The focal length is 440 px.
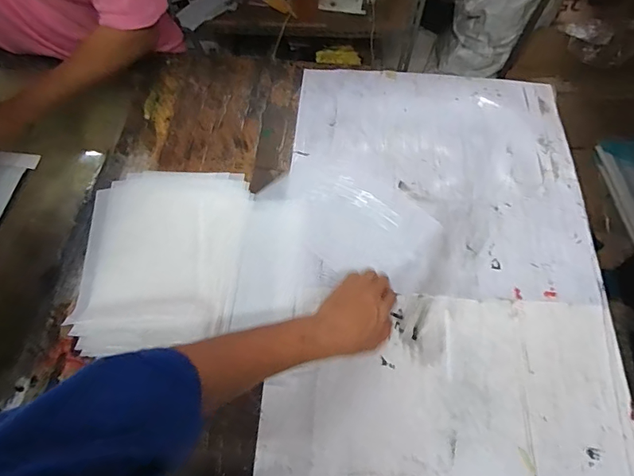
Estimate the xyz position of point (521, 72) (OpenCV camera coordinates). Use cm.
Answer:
(87.9, -71.0, 192.1)

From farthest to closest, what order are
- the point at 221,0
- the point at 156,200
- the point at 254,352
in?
1. the point at 221,0
2. the point at 156,200
3. the point at 254,352

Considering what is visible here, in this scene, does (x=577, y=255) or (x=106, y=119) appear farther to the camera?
(x=106, y=119)

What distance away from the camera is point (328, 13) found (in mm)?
1582

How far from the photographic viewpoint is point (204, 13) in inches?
60.95

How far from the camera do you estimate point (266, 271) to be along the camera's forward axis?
2.144 ft

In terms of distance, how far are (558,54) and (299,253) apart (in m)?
1.734

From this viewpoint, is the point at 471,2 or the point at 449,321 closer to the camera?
the point at 449,321

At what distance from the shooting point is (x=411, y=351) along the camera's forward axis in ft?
1.939

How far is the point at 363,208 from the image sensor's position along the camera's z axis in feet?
2.281

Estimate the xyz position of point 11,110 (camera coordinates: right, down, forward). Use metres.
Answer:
(-0.512, -0.214, 0.741)

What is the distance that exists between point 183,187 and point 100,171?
158 mm

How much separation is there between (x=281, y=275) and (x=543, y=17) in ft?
5.673

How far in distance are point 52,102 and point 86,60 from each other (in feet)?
0.320

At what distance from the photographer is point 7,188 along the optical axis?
0.731 metres

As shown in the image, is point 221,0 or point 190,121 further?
point 221,0

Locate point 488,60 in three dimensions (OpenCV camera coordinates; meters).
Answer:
(0.708, -0.737, 1.849)

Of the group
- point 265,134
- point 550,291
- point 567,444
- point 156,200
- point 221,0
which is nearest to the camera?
point 567,444

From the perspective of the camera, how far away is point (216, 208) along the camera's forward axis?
706 millimetres

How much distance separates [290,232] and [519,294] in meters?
0.339

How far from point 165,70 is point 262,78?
7.73 inches

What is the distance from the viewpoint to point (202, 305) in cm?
61.2

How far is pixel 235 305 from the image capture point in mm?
630
